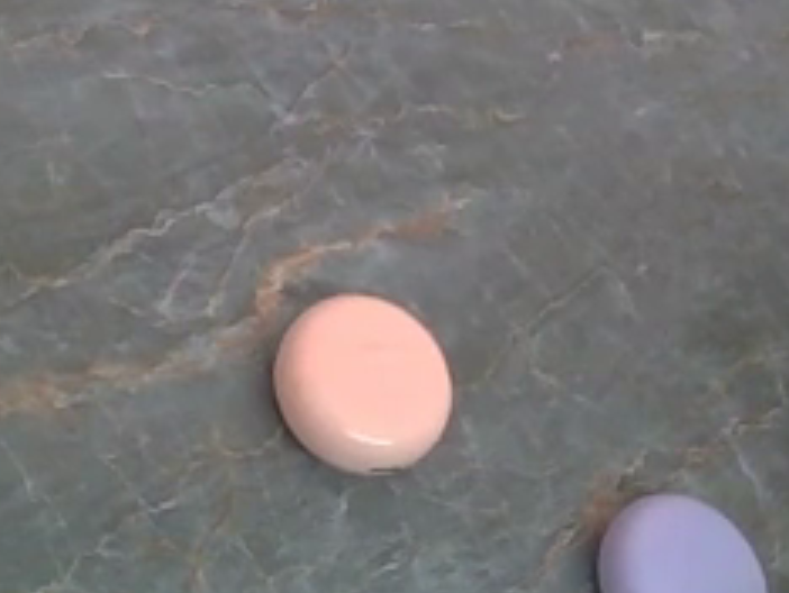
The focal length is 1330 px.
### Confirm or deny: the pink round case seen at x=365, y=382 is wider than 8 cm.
Nope.

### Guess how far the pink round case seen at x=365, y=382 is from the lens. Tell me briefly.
34.9 cm.

